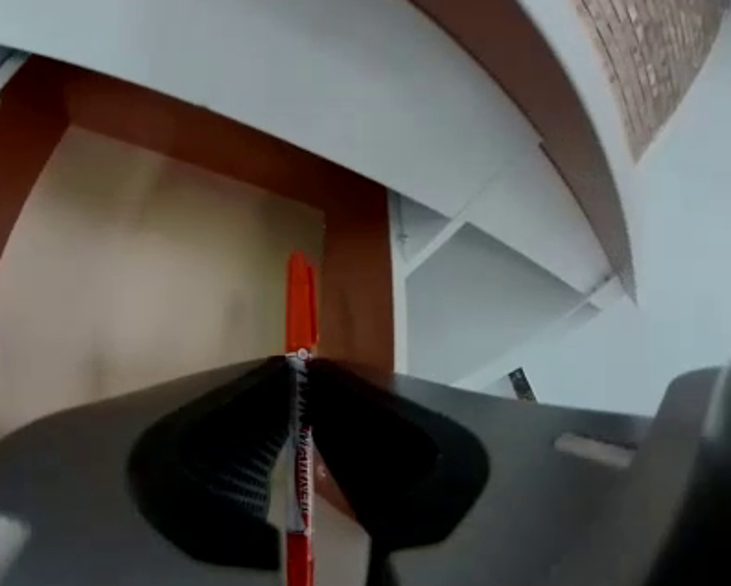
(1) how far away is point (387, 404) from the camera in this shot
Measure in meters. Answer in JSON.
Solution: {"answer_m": 0.076}
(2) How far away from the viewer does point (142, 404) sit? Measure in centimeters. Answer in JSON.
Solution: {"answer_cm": 5.7}
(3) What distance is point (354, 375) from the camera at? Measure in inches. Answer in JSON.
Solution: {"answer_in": 3.8}
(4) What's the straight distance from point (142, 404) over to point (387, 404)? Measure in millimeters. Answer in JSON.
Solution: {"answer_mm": 63}
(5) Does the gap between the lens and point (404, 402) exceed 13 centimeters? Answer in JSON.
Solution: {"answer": false}
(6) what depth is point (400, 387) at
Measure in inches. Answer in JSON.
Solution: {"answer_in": 3.3}
